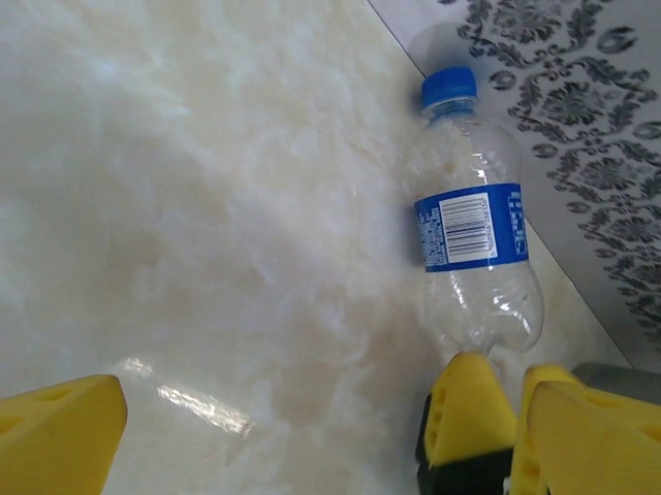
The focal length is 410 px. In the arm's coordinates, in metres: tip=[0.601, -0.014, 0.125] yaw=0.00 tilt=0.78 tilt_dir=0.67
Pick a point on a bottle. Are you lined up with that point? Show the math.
Bottle: at (482, 296)
Spot straight below the gripper: (181, 329)
Offset right in the image ≈ 0.146 m
Offset up in the image ≈ 0.009 m
Image right, in the arm's axes = (cos(yaw), sin(yaw)) = (cos(0.00), sin(0.00)) = (1.000, 0.000)
Image up, in the arm's axes = (-sin(yaw), cos(yaw)) = (0.000, 1.000)
Move = offset right × image right + offset up × image up = 0.146 × (1.000, 0.000) + 0.009 × (0.000, 1.000) = (0.146, 0.009) m
Goal = tip + move = (0.601, -0.014) + (0.146, 0.009) = (0.747, -0.005) m
Distance to move = √(0.146² + 0.009²) = 0.146 m
Lined up (within 0.02 m)? 0.146 ≥ 0.02, so no
